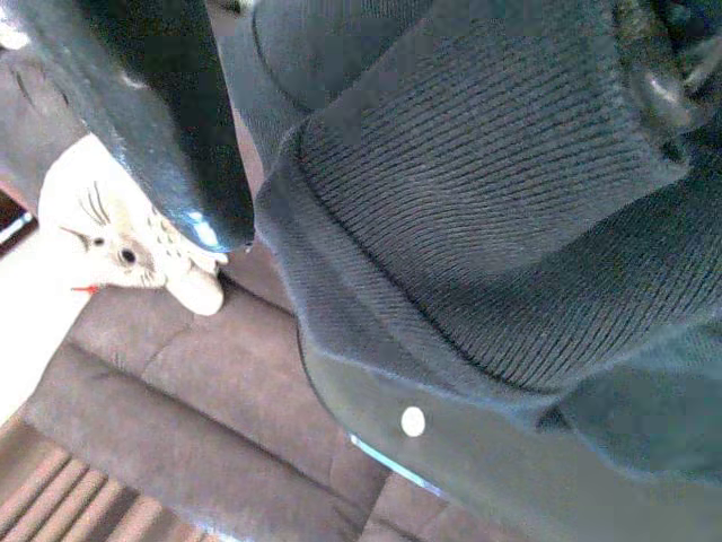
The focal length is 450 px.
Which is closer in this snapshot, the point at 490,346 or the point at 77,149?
the point at 490,346

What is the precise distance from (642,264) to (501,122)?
0.033 m

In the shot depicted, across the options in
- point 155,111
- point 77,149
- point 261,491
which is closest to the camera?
point 155,111

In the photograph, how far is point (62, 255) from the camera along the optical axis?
2.497ft

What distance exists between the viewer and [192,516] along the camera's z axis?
0.948 meters

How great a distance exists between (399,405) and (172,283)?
717 mm

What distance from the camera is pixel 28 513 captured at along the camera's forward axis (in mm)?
1046

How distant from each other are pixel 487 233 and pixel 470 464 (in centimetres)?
35.1

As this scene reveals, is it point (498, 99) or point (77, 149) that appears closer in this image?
point (498, 99)

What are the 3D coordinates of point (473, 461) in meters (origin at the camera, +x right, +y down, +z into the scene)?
(0.093, 0.154, 0.370)

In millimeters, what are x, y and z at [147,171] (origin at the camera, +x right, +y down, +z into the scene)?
(-32, -16, 67)

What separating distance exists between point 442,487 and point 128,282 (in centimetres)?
77.3

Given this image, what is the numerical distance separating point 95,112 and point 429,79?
0.155 feet

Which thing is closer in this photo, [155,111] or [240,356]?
[155,111]

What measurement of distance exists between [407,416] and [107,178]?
0.657 metres

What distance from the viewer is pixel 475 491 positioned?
1.230 ft

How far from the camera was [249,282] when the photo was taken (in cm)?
96.2

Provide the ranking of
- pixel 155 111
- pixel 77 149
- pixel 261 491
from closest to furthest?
pixel 155 111 < pixel 77 149 < pixel 261 491

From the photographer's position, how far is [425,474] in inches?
15.47

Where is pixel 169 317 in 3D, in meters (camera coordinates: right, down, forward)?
(-0.427, 0.093, 0.994)

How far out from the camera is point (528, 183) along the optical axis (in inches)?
2.51

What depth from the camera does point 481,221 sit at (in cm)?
6.9

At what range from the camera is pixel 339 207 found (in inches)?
3.19
